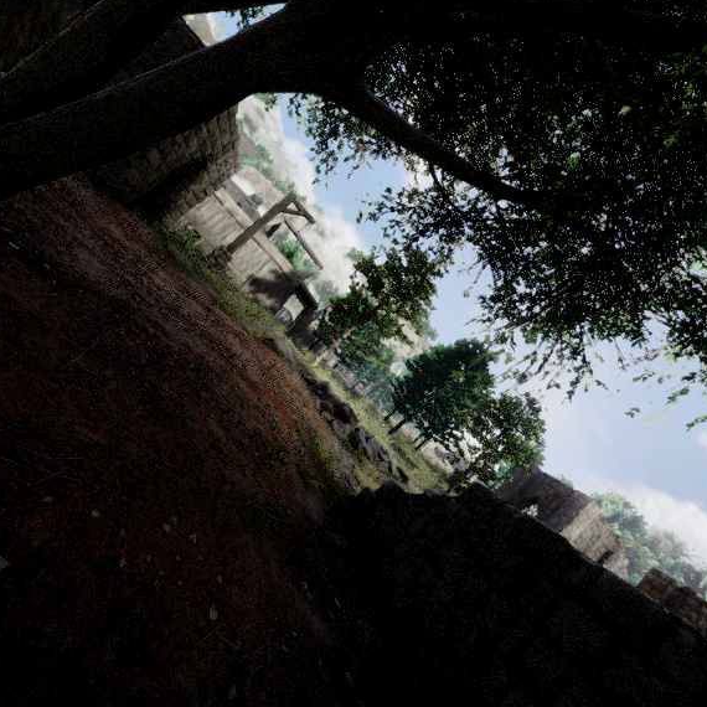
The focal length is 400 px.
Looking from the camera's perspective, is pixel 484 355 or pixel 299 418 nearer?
pixel 299 418

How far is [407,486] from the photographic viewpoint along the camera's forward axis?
14424mm

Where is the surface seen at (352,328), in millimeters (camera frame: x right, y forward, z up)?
(-75, 25109, 1556)

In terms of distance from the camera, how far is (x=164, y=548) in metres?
3.01

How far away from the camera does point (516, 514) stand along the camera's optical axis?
17.4 feet

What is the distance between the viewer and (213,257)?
15463 millimetres

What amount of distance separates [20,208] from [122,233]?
3.67 m

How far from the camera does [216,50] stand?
104 inches

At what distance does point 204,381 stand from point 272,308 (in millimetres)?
22513

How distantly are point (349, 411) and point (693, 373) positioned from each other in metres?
11.6

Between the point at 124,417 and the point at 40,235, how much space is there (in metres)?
3.73

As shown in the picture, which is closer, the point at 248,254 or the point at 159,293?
the point at 159,293

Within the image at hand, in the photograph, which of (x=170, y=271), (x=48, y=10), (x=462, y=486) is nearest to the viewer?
(x=48, y=10)

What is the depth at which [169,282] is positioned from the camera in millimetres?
9620

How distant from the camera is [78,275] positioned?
219 inches

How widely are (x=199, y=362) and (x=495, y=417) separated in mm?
17717

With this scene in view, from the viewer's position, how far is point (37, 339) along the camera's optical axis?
373 cm

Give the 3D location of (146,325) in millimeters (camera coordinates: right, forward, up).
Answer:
(-3121, 5936, 411)

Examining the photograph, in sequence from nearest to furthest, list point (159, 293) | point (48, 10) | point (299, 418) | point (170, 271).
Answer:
point (48, 10) < point (159, 293) < point (299, 418) < point (170, 271)

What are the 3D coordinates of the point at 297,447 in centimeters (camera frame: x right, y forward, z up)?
(-112, 769, -185)

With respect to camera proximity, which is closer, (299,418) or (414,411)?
(299,418)

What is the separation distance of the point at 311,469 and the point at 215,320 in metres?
5.09

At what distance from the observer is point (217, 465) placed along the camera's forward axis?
4.58 metres
